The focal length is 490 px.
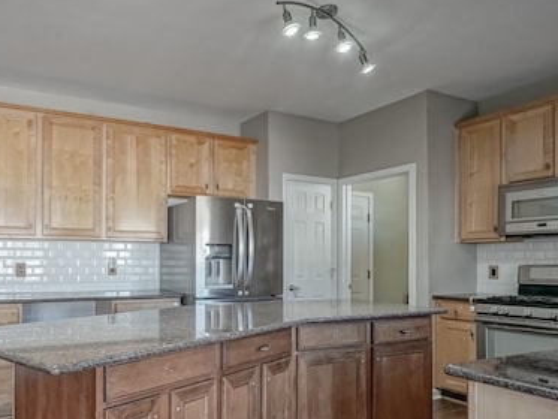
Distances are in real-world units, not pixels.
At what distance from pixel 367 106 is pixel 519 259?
1922 millimetres

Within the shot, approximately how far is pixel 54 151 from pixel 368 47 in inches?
101

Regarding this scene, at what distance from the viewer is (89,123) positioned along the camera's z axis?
4079 millimetres

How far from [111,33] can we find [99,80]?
33.6 inches

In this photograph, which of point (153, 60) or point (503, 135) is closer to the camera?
point (153, 60)

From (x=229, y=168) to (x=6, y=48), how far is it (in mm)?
2252

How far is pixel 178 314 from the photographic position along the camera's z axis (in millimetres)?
2491

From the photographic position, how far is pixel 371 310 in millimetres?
2959

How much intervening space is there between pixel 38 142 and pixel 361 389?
3076mm

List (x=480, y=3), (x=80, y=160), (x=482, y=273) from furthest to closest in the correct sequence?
(x=482, y=273) > (x=80, y=160) > (x=480, y=3)

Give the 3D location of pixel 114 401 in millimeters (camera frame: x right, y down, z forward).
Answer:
(-540, 633, 1491)

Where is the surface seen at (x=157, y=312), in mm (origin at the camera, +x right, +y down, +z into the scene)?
(-677, 570, 2603)

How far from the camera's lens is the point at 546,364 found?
1.36 metres

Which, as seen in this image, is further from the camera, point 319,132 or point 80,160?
point 319,132

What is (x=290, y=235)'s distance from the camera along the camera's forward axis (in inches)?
197

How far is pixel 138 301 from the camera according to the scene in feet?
12.7

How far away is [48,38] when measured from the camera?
315 centimetres

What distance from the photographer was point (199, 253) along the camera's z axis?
416 cm

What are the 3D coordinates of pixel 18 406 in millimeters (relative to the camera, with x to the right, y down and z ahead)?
(-1032, 781, 1739)

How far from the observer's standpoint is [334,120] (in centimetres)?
538

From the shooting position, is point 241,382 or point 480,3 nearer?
point 241,382

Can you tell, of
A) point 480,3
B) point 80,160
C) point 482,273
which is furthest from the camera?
point 482,273

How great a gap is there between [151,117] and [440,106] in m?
2.65
